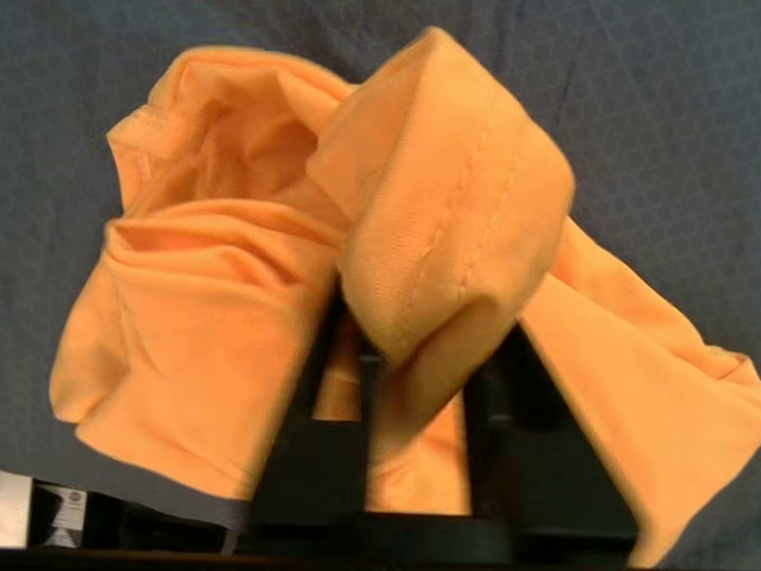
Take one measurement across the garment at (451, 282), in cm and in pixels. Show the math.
Physical size ≈ 22.1 cm
Endpoints: (107, 226), (688, 321)
Size in the image = √((688 - 107)² + (321 - 226)²) = 589 px
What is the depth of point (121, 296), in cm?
15.4
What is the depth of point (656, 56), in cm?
19.2
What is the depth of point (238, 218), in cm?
15.0
